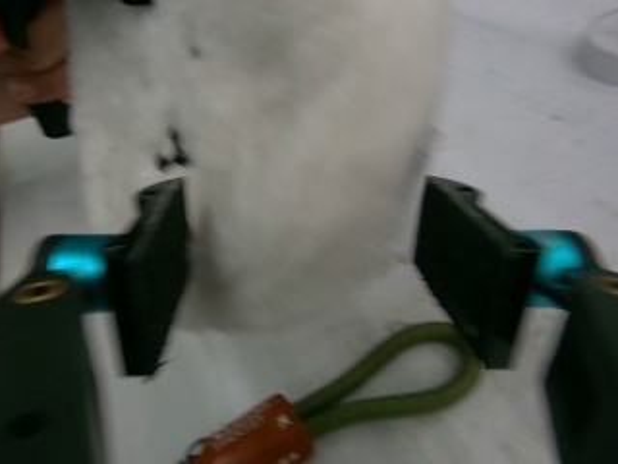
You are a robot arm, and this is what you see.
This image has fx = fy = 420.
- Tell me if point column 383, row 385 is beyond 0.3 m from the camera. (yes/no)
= No.
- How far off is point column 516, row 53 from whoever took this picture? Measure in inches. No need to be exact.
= 10
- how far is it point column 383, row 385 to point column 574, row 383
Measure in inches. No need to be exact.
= 3
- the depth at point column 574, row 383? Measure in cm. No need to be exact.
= 7
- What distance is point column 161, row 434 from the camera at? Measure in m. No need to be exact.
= 0.15
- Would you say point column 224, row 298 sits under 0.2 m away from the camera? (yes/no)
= Yes.
